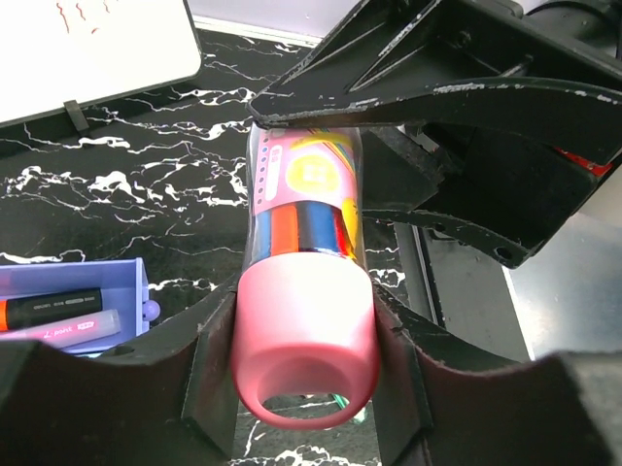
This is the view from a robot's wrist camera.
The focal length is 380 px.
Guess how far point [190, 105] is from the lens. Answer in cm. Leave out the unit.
48.8

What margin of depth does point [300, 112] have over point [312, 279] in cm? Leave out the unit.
2.9

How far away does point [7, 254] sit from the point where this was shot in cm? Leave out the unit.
36.1

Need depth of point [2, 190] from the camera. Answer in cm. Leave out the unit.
38.1

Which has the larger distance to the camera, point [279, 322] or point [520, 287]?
point [520, 287]

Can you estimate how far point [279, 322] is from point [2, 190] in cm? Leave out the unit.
42.3

